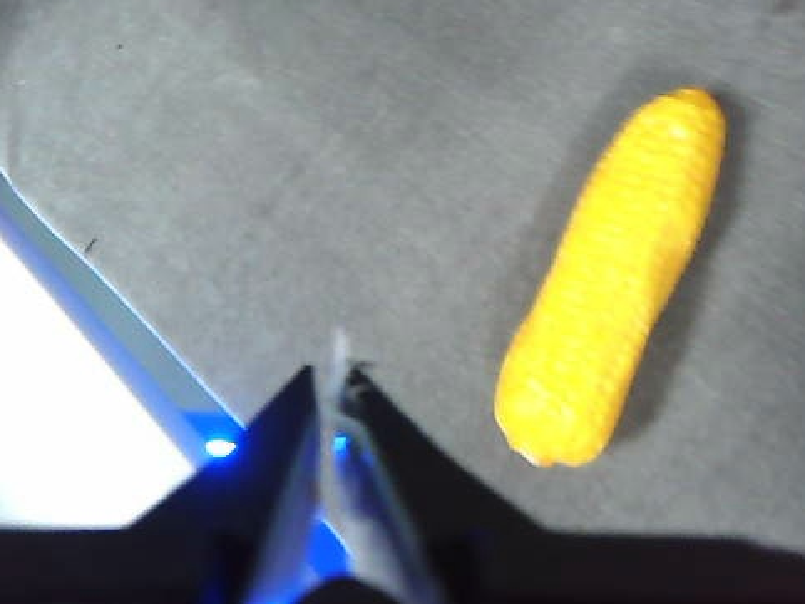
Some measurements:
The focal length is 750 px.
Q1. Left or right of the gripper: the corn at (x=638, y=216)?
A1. Right

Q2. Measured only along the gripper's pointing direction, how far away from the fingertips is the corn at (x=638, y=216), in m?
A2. Roughly 0.116 m

